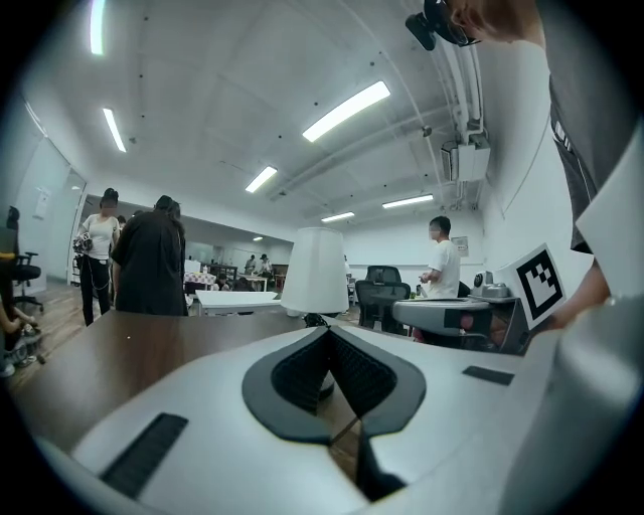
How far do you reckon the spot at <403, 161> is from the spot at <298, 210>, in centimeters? 369.4 cm
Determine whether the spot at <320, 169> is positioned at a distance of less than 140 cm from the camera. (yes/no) no
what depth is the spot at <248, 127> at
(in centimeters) 210.4 cm
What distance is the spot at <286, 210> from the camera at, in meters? 4.928 m
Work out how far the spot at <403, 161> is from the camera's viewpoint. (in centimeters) 261.8 cm
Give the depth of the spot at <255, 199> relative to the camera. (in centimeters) 413.7 cm
